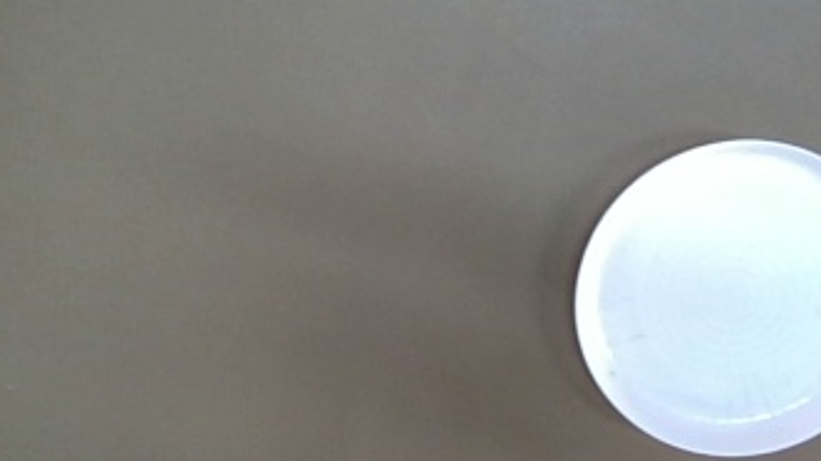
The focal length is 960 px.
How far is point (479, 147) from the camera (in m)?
0.547
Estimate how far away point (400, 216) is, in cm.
55.7
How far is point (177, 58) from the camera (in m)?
0.540
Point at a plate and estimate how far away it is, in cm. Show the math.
Pixel: (740, 298)
Endpoints: (739, 142), (739, 454)
Size in pixels = 454 - 142 = 312 px
Actual size ≈ 18.5 cm
Depth = focal length * actual size / size in pixels = 960 * 18.5 / 312 = 56.9 cm
